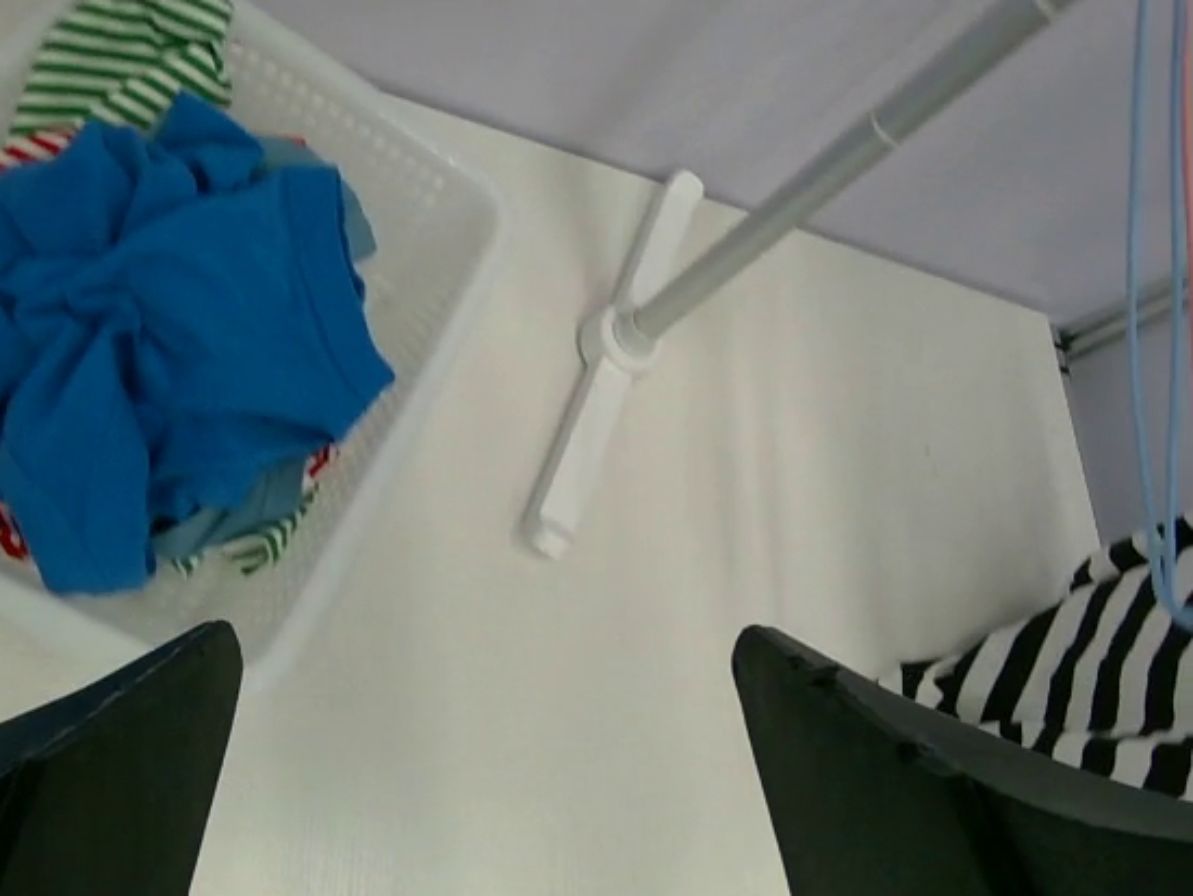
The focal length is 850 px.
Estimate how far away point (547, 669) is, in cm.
54.3
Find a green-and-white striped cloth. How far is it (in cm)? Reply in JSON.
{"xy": [133, 57], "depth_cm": 40.7}
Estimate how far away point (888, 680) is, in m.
0.656
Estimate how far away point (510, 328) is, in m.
0.610
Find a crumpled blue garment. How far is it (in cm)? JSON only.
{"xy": [113, 348], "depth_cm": 35.6}
